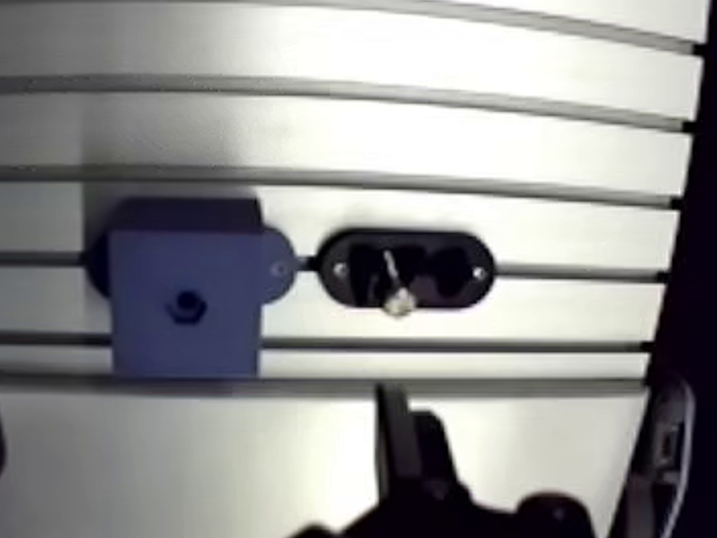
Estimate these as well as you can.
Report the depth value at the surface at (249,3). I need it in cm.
around 39.6 centimetres
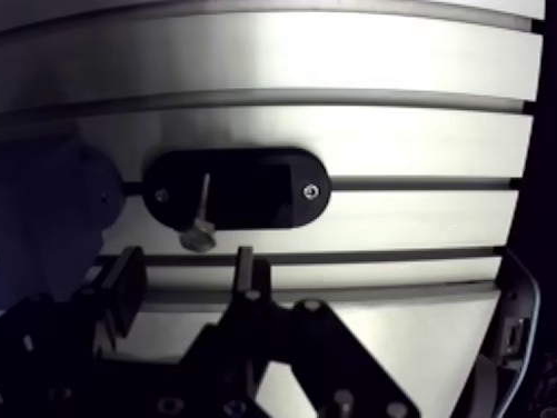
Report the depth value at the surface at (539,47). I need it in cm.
around 20.2 centimetres
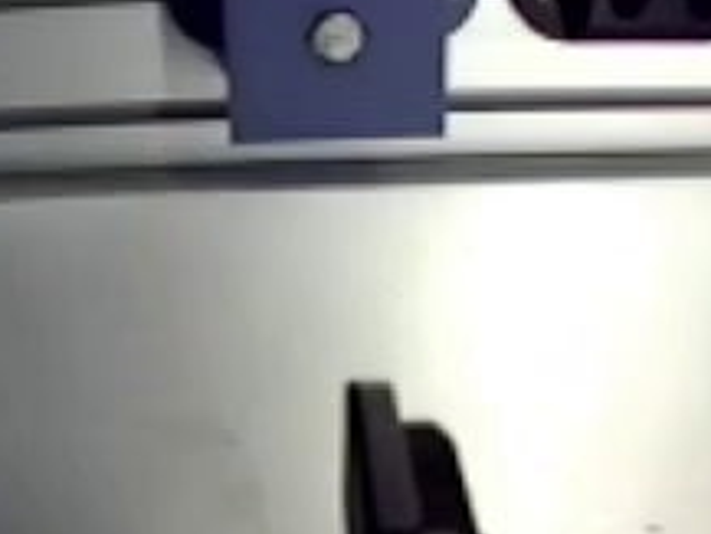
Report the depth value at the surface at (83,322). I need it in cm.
around 51.8 centimetres
